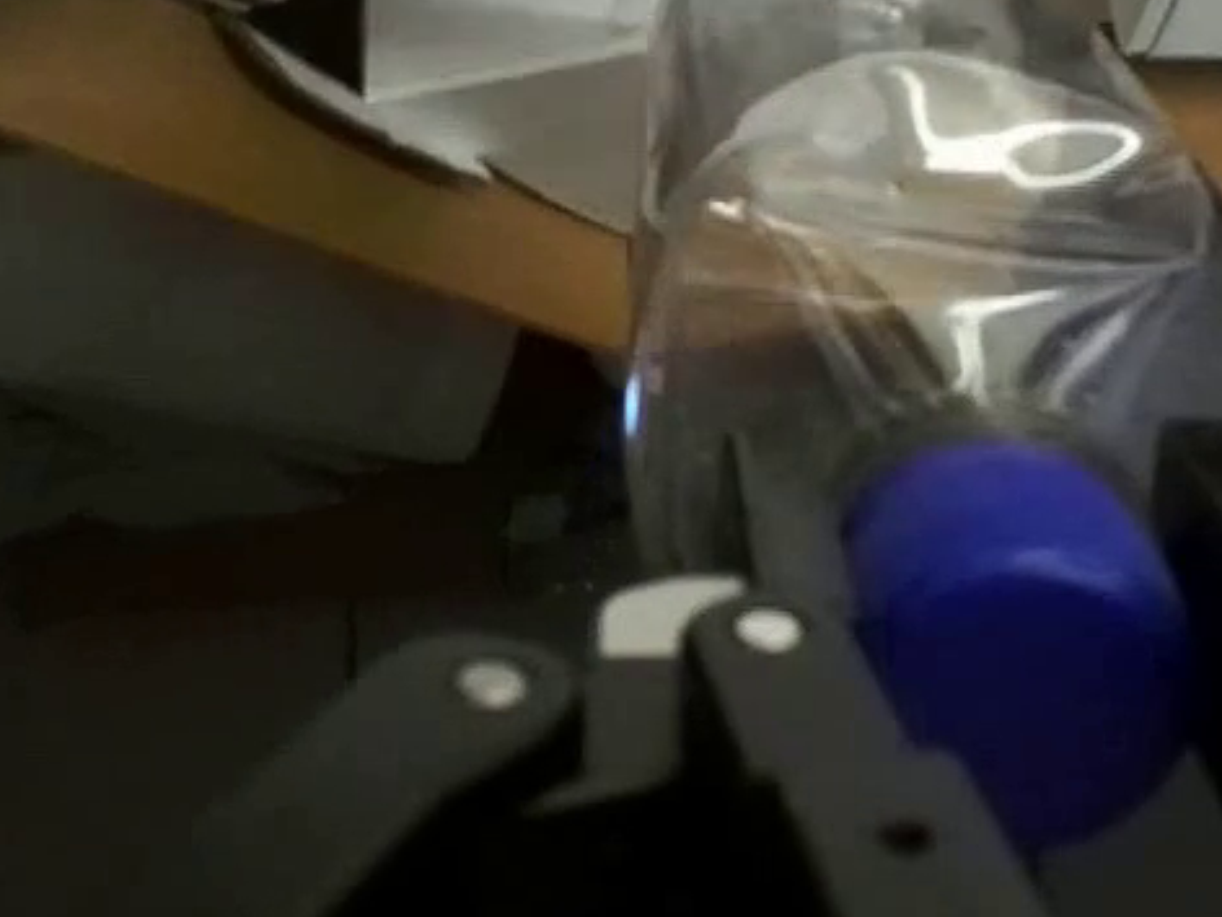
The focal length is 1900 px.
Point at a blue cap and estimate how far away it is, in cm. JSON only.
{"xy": [1021, 622], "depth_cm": 14.8}
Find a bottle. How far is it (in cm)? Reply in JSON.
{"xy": [941, 247], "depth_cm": 18.3}
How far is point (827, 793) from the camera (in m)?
0.102
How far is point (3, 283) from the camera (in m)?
2.224
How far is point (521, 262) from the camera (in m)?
0.527
